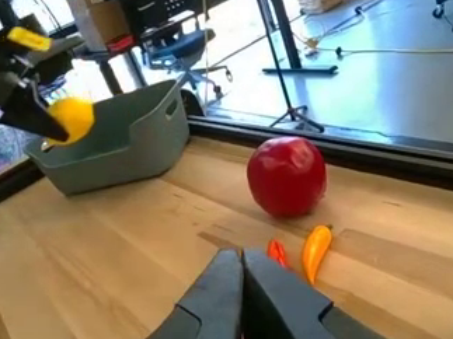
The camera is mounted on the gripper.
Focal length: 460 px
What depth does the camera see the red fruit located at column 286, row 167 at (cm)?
36.3 cm.

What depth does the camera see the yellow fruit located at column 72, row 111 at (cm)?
55.0 cm.

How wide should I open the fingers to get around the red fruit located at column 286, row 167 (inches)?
2.4 in.

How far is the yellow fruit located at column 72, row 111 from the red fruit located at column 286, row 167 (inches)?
12.0 in.

